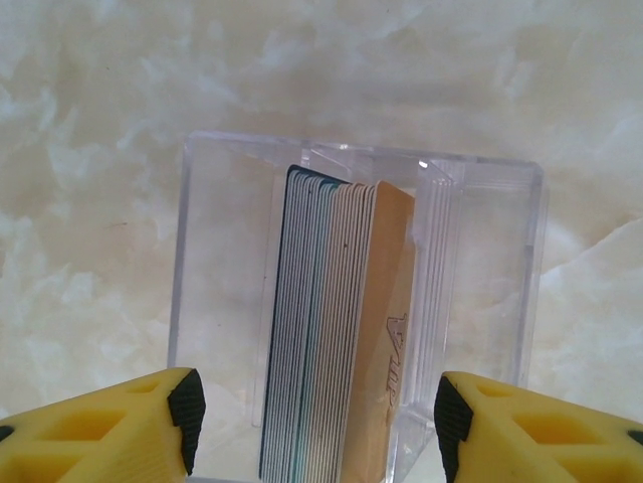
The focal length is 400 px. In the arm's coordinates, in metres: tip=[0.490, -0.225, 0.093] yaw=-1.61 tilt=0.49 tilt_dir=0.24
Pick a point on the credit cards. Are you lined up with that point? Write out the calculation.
Credit cards: at (322, 332)
Spot straight below the gripper: (318, 388)
Gap right in the image ≈ 0.001 m
Gap up in the image ≈ 0.013 m
Image right, in the arm's axes = (cos(yaw), sin(yaw)) = (cos(-1.61), sin(-1.61)) = (-0.039, -0.999)
Image up, in the arm's axes = (-sin(yaw), cos(yaw)) = (0.999, -0.039)
Move = gap right × image right + gap up × image up = 0.001 × (-0.039, -0.999) + 0.013 × (0.999, -0.039) = (0.013, -0.002) m
Goal = tip + move = (0.490, -0.225) + (0.013, -0.002) = (0.503, -0.227) m
Length of the move = √(0.013² + (-0.002)²) = 0.013 m
Lined up (within 0.02 m)? 0.013 < 0.02, so yes
